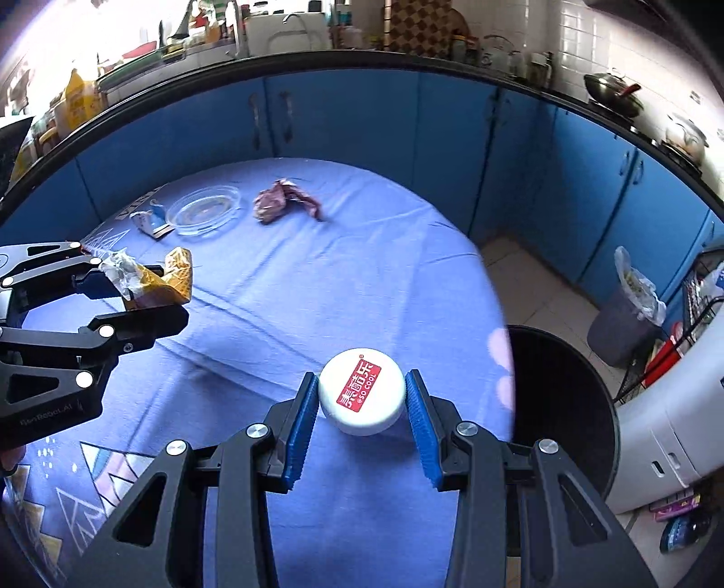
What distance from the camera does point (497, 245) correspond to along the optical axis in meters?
1.22

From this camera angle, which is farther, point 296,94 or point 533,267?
point 533,267

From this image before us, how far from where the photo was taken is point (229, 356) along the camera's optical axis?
152 millimetres

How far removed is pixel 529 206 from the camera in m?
1.07

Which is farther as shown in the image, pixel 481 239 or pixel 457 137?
pixel 481 239

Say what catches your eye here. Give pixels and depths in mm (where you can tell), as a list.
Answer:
- yellow wrapper (159, 281): 101 mm
- grey lined bin (629, 312)
- black bin (566, 398): 243 mm
- small round white cup (361, 392): 113 mm

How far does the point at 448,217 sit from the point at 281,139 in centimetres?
66.4

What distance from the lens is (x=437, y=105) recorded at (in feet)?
1.88

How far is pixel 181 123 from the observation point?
322 mm

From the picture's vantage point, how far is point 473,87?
573 mm

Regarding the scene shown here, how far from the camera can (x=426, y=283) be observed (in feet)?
0.62

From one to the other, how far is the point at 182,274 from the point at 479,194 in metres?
1.06

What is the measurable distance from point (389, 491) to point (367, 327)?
94mm

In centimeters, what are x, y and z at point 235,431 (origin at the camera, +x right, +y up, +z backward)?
(-6.5, -6.4, -12.3)

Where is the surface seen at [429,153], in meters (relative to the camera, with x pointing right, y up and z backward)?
(0.188, 0.432, -0.677)

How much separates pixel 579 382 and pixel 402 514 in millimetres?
252

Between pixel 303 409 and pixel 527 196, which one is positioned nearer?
pixel 303 409

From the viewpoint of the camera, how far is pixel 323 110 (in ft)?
1.49
